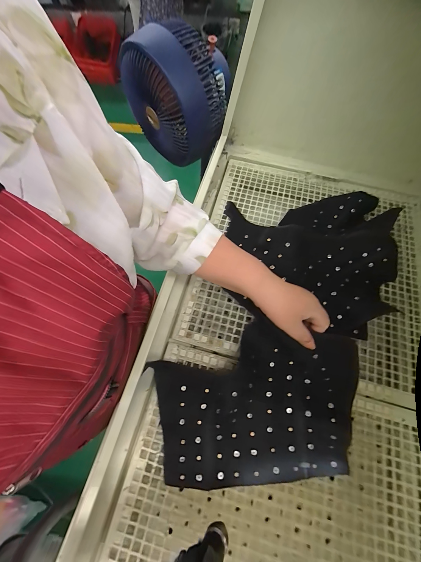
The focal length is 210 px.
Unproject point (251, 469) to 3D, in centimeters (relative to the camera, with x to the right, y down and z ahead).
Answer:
(5.7, 26.4, 29.9)

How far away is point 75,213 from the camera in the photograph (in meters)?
0.16

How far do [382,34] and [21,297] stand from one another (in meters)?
0.57

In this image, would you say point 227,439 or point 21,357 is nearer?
point 21,357

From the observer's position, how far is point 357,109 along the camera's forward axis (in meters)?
0.50

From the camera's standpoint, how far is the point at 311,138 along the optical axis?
0.68 m

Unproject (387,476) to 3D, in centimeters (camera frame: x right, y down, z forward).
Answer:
(25.0, 27.7, 30.3)

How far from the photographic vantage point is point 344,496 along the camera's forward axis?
0.959 feet

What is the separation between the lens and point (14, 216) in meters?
0.12

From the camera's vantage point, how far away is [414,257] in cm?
42.3

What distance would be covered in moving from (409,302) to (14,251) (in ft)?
1.82

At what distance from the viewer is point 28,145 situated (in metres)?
0.13

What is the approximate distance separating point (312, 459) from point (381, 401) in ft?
0.47

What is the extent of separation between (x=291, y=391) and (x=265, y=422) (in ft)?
0.20

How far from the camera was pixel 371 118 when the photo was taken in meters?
0.52

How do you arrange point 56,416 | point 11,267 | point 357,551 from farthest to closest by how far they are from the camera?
point 357,551 → point 56,416 → point 11,267

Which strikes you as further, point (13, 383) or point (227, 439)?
point (227, 439)

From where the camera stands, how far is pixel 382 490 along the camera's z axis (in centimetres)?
29.7

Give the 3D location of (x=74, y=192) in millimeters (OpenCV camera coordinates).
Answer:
(-99, -65, 155)

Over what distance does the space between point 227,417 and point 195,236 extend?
0.27 meters

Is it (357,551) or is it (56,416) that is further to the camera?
(357,551)

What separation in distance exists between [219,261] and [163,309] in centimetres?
14.0

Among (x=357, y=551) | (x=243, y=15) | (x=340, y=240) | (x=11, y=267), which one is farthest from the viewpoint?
(x=243, y=15)
